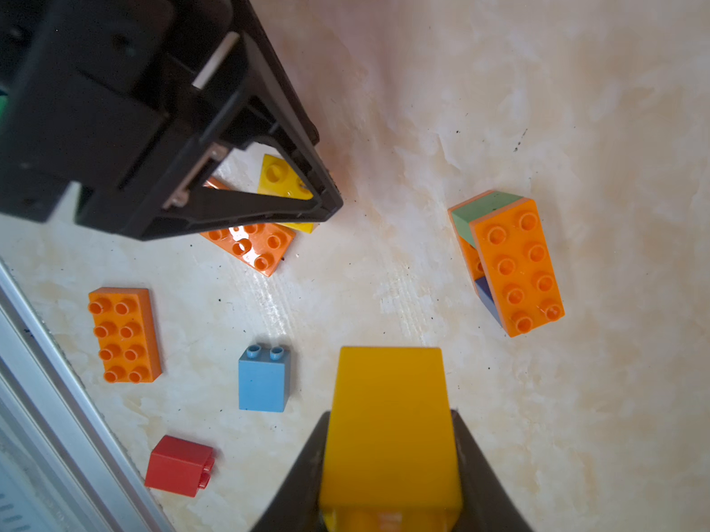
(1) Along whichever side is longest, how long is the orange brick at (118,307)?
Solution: 6.3 cm
